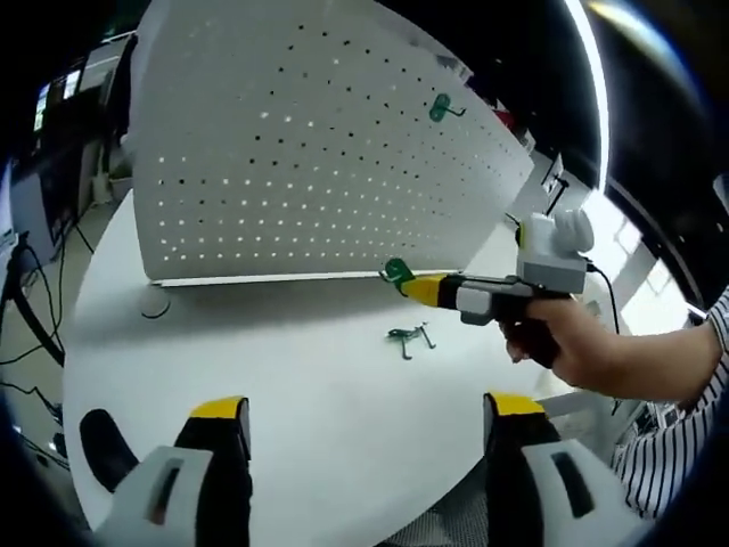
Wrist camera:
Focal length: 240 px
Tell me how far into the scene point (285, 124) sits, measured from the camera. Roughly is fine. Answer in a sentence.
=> It's roughly 0.20 metres from the lens.
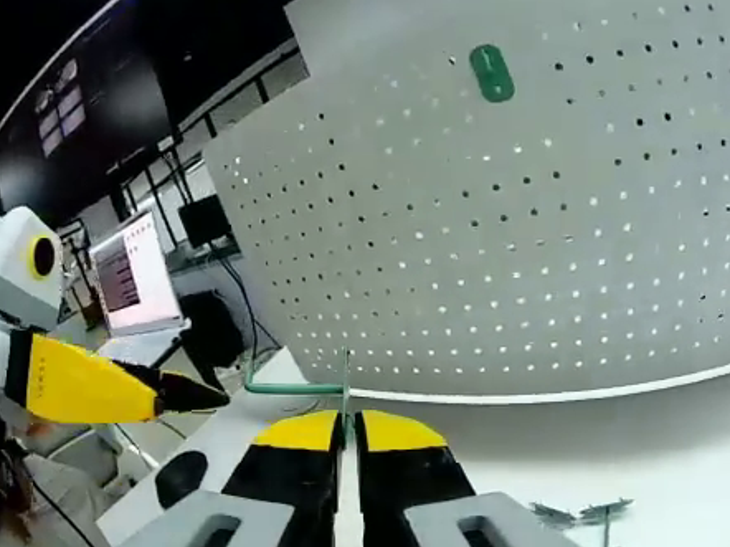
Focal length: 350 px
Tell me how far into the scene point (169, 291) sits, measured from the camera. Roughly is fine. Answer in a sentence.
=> It's roughly 0.60 metres from the lens.
